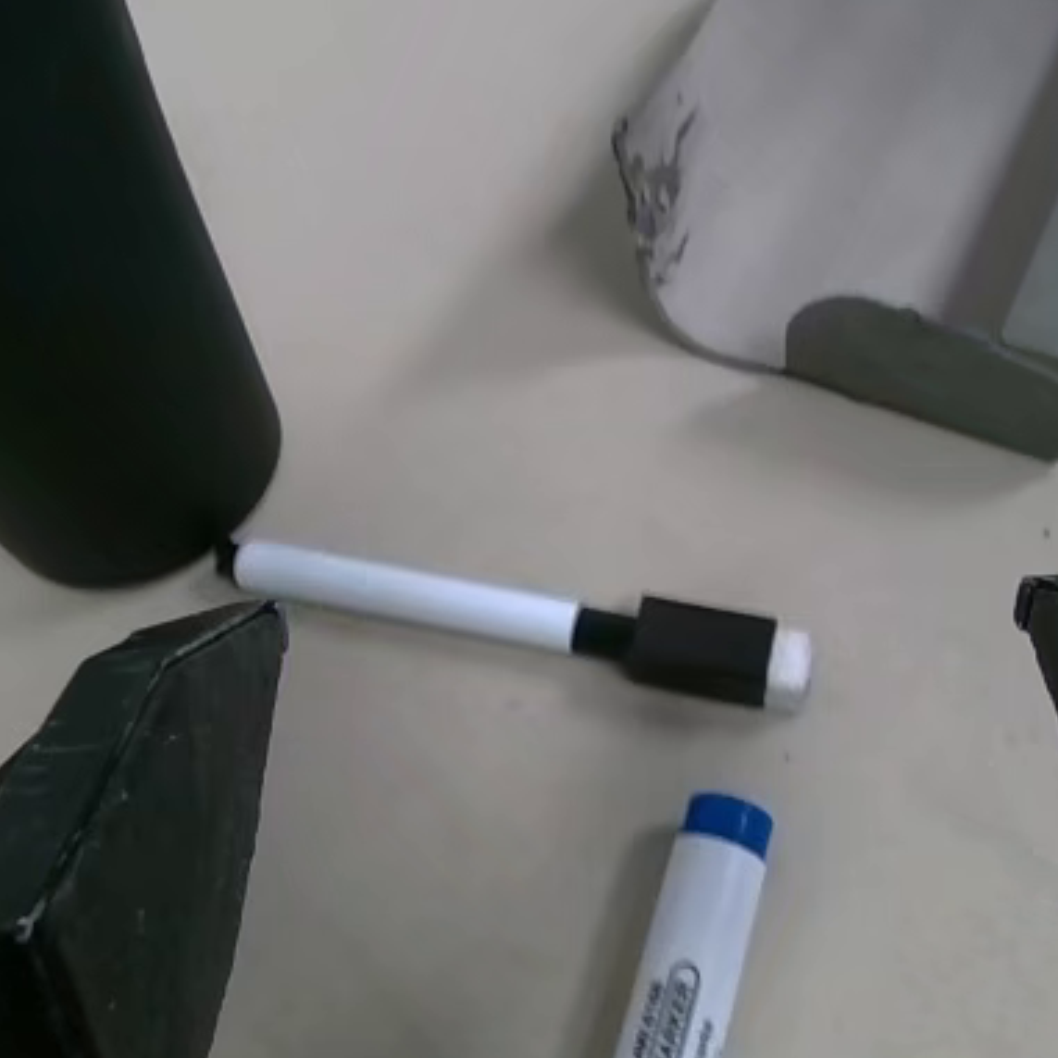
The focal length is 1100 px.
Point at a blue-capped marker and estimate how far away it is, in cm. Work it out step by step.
Position in the image: (695, 951)
Opposite edges: (638, 974), (732, 1001)
Size in pixels = sqrt((732 - 638)**2 + (1001 - 974)**2) = 98 px
True size ~ 1.3 cm
Distance from the camera = focal length * true size / size in pixels = 1100 * 1.3 / 98 = 14.6 cm
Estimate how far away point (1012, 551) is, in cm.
18.7
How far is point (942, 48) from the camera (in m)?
0.261
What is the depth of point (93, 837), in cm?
6.3
